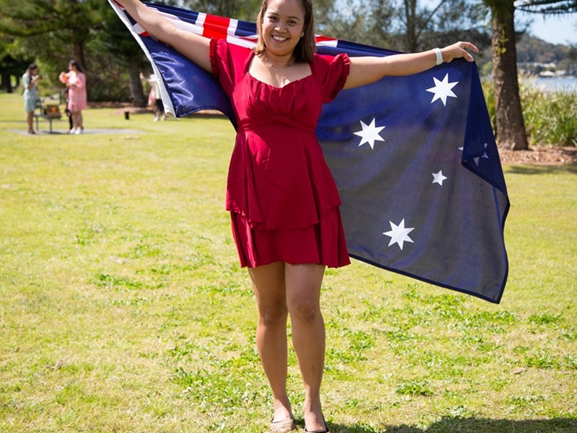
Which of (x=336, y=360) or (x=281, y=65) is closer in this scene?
(x=281, y=65)

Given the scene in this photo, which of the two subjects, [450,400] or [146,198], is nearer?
[450,400]

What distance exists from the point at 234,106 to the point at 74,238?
5.09 m

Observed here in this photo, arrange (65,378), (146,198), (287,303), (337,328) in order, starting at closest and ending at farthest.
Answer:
(287,303), (65,378), (337,328), (146,198)

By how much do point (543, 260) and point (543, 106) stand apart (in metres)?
12.8

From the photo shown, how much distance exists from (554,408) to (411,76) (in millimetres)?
2112

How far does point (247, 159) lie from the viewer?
374cm

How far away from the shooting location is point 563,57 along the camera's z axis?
19.8m

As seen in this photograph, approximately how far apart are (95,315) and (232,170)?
2589 millimetres

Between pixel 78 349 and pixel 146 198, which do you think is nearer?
pixel 78 349

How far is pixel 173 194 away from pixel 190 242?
3400mm

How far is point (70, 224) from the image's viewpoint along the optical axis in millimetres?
9338

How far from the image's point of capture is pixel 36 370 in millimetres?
4781

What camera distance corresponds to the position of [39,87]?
4330 cm

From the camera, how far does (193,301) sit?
6.34 metres

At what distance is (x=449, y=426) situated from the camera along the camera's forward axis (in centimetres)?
413

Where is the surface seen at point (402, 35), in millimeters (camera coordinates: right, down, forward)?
(4439, -7038, 30041)

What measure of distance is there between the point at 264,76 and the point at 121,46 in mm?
30597

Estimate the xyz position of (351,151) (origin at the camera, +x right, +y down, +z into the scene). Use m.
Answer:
(0.39, -0.39, 4.70)

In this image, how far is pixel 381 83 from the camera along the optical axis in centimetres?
473

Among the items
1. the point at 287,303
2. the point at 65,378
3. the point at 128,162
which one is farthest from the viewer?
the point at 128,162

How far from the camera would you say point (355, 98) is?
4703mm

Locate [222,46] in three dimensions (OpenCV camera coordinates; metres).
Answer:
(-0.35, -0.89, 4.03)
